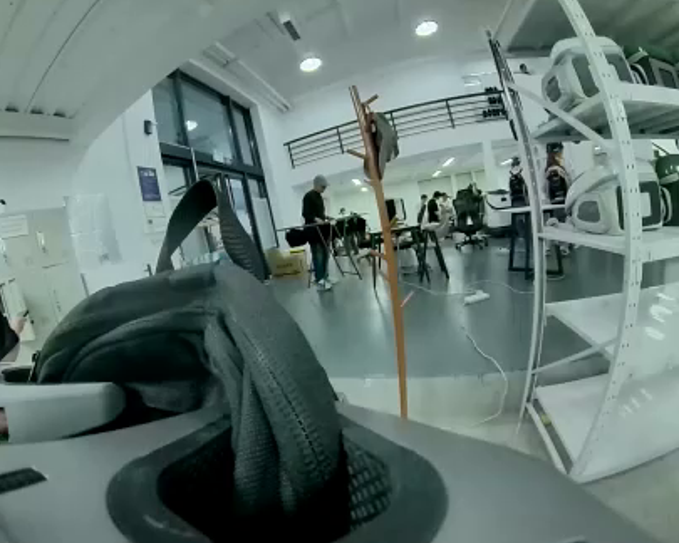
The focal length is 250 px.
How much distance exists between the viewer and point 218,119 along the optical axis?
4498 mm

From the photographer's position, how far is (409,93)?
5800mm

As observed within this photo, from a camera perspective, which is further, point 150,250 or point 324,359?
point 150,250

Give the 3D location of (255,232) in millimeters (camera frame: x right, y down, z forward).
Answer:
(-1806, -874, 5262)

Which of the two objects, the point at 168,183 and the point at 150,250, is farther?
the point at 168,183

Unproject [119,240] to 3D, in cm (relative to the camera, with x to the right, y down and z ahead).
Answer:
(-223.7, -33.6, 198.2)

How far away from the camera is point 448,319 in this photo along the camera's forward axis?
2116 mm

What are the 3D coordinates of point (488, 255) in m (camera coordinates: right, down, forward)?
(2.417, -0.253, 3.964)

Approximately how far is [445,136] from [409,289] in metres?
4.88

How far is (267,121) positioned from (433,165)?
4.38m

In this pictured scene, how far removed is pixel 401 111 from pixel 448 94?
130.6 cm

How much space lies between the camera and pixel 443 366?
1.49 m

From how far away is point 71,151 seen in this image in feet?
4.78

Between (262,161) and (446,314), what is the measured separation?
5.40 meters

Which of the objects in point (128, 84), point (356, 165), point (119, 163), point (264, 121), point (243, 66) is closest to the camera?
point (128, 84)

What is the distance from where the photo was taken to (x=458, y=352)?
1593 mm

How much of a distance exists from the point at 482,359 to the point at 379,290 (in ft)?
6.40

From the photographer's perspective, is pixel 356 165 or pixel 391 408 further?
pixel 356 165

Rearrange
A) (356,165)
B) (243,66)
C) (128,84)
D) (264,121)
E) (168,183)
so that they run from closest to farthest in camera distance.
(128,84) → (168,183) → (243,66) → (264,121) → (356,165)

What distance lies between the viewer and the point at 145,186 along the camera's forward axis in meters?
2.37

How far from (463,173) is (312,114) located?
4.23 meters

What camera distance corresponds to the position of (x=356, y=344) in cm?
204.6

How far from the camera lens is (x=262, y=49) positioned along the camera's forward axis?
4089 mm
